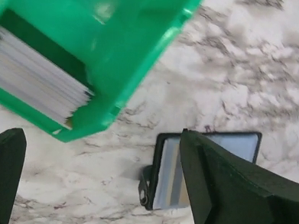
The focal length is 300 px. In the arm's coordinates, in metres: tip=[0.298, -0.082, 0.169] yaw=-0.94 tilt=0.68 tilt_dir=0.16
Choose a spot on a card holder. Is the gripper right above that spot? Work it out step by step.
Card holder: at (170, 172)
Going straight down, the gripper lands at: (63, 88)
Offset right in the image: about 0.134 m
Offset up in the image: about -0.127 m
Image right, in the arm's axes = (cos(yaw), sin(yaw)) = (cos(-0.94), sin(-0.94)) = (0.590, -0.808)
Image up, in the arm's axes = (-sin(yaw), cos(yaw)) = (0.808, 0.590)
Move = offset right * image right + offset up * image up = 0.134 * (0.590, -0.808) + (-0.127) * (0.808, 0.590) = (-0.024, -0.183) m
Target = tip + move = (0.298, -0.082) + (-0.024, -0.183) = (0.274, -0.265) m
Distance to move = sqrt((-0.024)^2 + (-0.183)^2) = 0.185 m
Lined up (within 0.02 m)? 0.185 >= 0.02, so no
